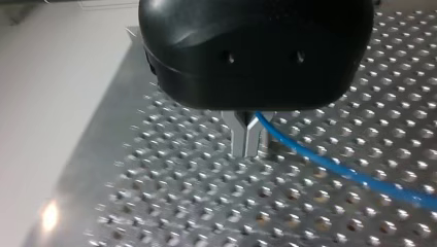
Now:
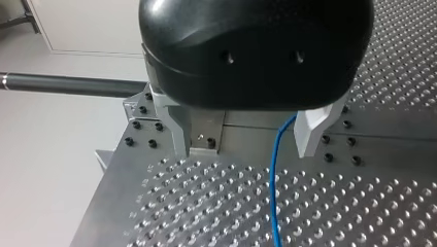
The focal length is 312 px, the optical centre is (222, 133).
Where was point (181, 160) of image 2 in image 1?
hidden
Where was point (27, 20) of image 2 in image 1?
out of view
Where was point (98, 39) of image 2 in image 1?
out of view
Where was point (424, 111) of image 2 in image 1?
out of view
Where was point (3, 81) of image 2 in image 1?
out of view
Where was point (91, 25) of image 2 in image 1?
out of view
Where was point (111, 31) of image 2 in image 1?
out of view
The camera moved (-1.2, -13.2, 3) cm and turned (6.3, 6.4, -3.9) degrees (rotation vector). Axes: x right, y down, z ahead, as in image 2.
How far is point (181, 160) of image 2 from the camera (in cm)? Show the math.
Same point in image 1: hidden, so can't triangulate
Depth by eye ≈ 36.7 cm
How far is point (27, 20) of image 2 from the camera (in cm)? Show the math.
Same point in image 1: out of view, so can't triangulate
Depth by eye ≈ 200.1 cm
